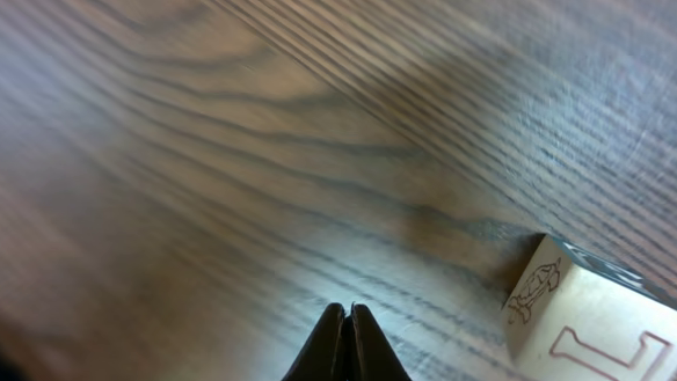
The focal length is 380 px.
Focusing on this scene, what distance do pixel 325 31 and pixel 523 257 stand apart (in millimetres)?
98

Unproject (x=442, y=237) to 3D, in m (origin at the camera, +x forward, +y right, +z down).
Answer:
(0.123, 0.034, 0.016)

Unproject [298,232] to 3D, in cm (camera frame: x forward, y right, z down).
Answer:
(13.8, -1.4, 1.5)

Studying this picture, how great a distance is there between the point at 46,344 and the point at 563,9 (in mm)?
257

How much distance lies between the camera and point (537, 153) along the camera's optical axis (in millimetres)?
111

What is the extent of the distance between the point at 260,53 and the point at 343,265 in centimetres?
8.1

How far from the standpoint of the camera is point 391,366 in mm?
62

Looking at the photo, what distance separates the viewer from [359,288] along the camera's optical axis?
5.27 inches

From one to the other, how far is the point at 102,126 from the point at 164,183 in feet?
0.125

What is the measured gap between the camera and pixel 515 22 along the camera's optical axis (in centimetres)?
10.9

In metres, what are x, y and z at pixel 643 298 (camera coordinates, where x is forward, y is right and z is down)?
(0.082, 0.068, 0.024)

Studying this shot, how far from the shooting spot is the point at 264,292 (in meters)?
0.145

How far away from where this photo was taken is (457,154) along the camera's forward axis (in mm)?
118

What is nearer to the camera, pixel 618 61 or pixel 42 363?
pixel 618 61

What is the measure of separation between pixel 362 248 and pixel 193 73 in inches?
3.60

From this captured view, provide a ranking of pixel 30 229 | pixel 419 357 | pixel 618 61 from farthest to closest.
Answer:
pixel 30 229, pixel 419 357, pixel 618 61

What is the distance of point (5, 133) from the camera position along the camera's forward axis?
6.96 inches

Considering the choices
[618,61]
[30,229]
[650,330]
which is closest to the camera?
[650,330]

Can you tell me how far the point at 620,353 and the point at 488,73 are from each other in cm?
8.1

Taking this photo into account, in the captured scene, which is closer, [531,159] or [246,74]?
[531,159]

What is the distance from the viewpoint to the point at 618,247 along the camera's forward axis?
0.108 m

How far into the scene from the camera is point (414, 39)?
11.8cm

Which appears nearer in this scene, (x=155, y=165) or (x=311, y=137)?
(x=311, y=137)
